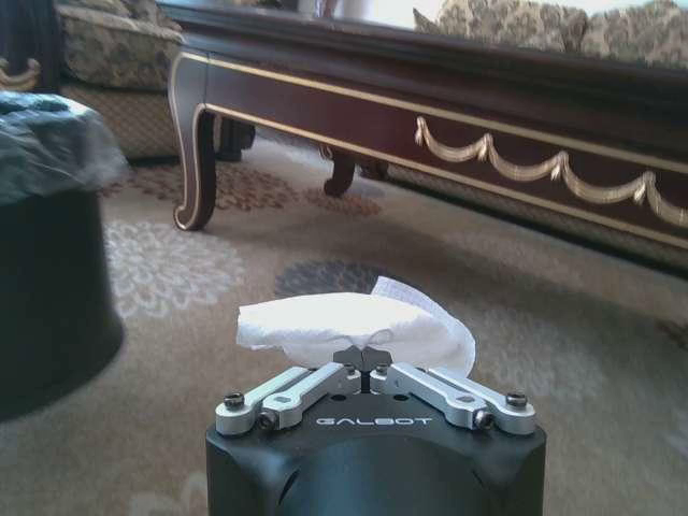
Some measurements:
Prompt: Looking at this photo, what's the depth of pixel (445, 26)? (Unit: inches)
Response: 86.9 in

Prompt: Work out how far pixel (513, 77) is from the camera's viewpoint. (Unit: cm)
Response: 58.9 cm

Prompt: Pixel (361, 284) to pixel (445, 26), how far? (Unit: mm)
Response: 1858 mm

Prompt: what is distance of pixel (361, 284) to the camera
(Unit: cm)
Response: 97.6 cm

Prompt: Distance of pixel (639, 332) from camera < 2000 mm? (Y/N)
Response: Y

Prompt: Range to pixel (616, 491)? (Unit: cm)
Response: 55.0 cm

